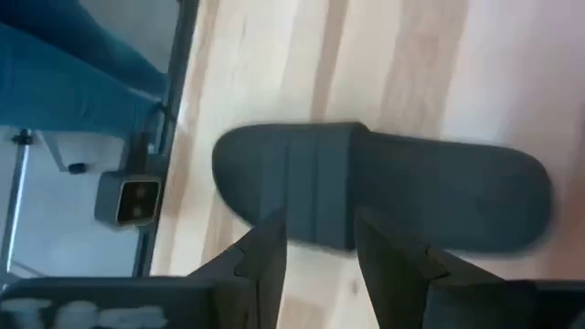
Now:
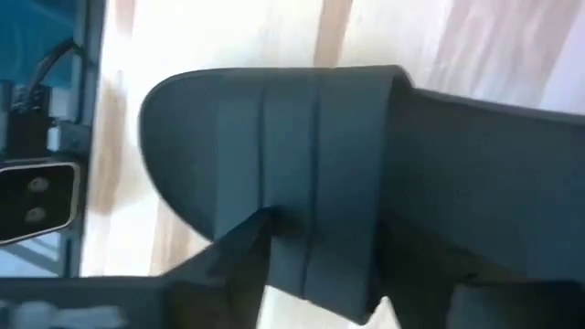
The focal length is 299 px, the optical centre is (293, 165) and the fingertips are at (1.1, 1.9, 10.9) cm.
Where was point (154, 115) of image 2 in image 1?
[223, 150]
